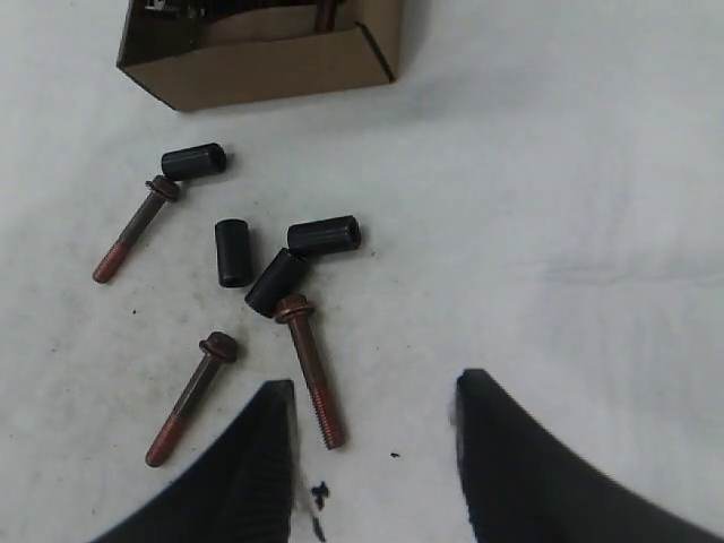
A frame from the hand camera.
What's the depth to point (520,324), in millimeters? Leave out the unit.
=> 236
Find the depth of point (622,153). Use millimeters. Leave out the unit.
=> 241
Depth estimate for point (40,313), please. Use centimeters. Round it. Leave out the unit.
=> 34
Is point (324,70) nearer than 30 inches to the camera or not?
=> Yes.
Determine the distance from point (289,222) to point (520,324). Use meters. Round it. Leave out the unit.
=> 0.13
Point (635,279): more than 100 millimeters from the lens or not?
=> Yes.
